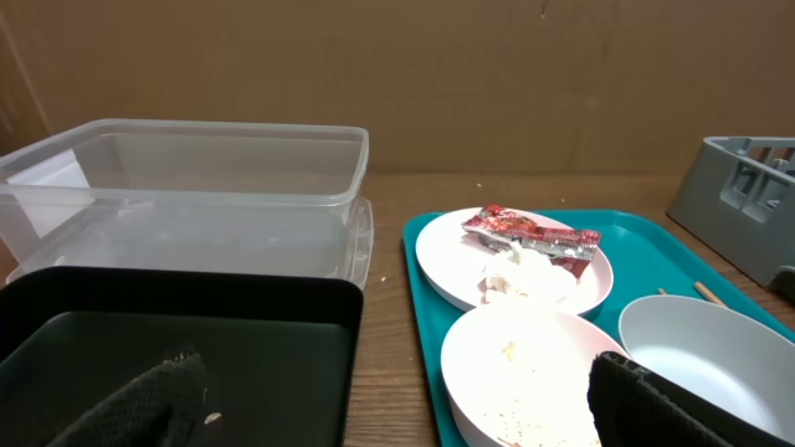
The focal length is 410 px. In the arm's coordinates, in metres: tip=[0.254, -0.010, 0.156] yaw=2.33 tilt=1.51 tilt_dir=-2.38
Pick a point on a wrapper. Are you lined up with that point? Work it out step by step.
Wrapper: at (528, 232)
Going straight down, the gripper lands: below the picture
Gap right in the picture ≈ 0.137 m
Gap up in the picture ≈ 0.285 m
Picture right, in the arm's axes = (cos(yaw), sin(yaw)) = (cos(2.33), sin(2.33)) = (-0.688, 0.725)
Picture up, in the arm's axes = (-sin(yaw), cos(yaw)) = (-0.725, -0.688)
Move = gap right * picture right + gap up * picture up = 0.137 * (-0.688, 0.725) + 0.285 * (-0.725, -0.688) = (-0.301, -0.097) m
New position = tip + move = (0.254, -0.010) + (-0.301, -0.097) = (-0.047, -0.107) m
Length of the move = sqrt((-0.301)^2 + (-0.097)^2) = 0.316 m
Lined up (within 0.02 m)? 0.316 >= 0.02, so no
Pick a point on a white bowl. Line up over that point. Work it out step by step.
White bowl: at (528, 374)
Going straight down, the gripper lands: below the picture
Gap right in the picture ≈ 0.099 m
Gap up in the picture ≈ 0.127 m
Picture right, in the arm's axes = (cos(yaw), sin(yaw)) = (cos(2.33), sin(2.33)) = (-0.688, 0.725)
Picture up, in the arm's axes = (-sin(yaw), cos(yaw)) = (-0.725, -0.688)
Move = gap right * picture right + gap up * picture up = 0.099 * (-0.688, 0.725) + 0.127 * (-0.725, -0.688) = (-0.160, -0.016) m
New position = tip + move = (0.254, -0.010) + (-0.160, -0.016) = (0.094, -0.026) m
Length of the move = sqrt((-0.160)^2 + (-0.016)^2) = 0.161 m
Lined up already (within 0.02 m)? 0.161 >= 0.02, so no
